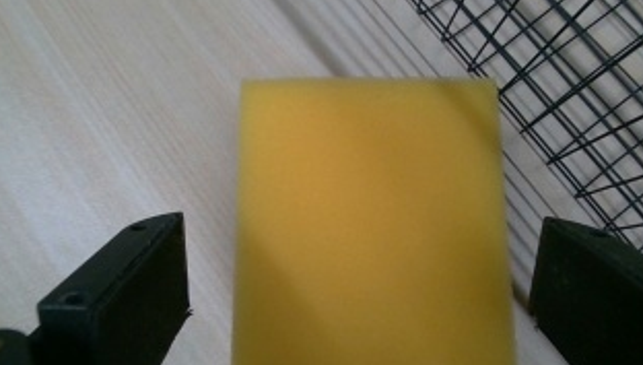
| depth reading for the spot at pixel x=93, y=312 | 2.4 inches |
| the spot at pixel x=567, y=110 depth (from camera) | 5.9 inches |
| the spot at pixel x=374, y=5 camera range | 6.2 inches |
